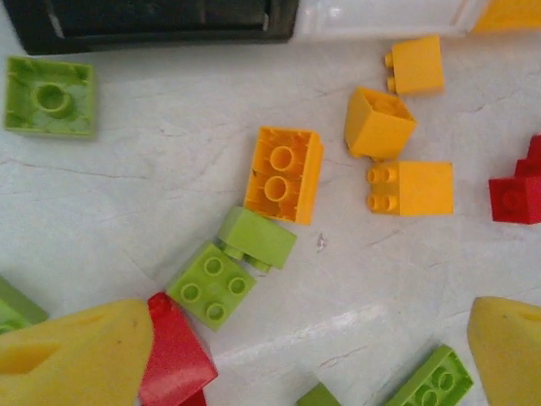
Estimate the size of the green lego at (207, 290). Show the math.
True size ≈ 3.1 cm
Opposite edges: (190, 311), (232, 260)
Size in pixels = √((232 − 190)² + (311 − 260)²) = 66 px
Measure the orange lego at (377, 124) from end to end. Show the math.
True size ≈ 3.9 cm
Opposite edges: (346, 119), (411, 131)
Size in pixels = √((411 − 346)² + (131 − 119)²) = 66 px
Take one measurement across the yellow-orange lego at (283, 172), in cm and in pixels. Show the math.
True size ≈ 3.5 cm
Opposite edges: (252, 166), (318, 179)
Size in pixels = √((318 − 252)² + (179 − 166)²) = 67 px
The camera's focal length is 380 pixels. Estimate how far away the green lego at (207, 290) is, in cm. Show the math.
Depth = focal length × true size / size in pixels = 380 × 3.1 / 66 = 17.8 cm
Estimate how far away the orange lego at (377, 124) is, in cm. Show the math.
Depth = focal length × true size / size in pixels = 380 × 3.9 / 66 = 22.5 cm
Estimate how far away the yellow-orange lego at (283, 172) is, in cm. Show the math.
Depth = focal length × true size / size in pixels = 380 × 3.5 / 67 = 19.9 cm
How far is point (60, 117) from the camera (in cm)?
17.1
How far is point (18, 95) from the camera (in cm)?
16.3
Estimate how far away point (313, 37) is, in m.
0.202
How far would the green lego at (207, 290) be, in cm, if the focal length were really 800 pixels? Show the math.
Depth = focal length × true size / size in pixels = 800 × 3.1 / 66 = 37.6 cm
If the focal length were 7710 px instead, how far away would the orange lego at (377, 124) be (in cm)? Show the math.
Depth = focal length × true size / size in pixels = 7710 × 3.9 / 66 = 455.6 cm
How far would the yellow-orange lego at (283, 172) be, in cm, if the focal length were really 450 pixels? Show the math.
Depth = focal length × true size / size in pixels = 450 × 3.5 / 67 = 23.5 cm
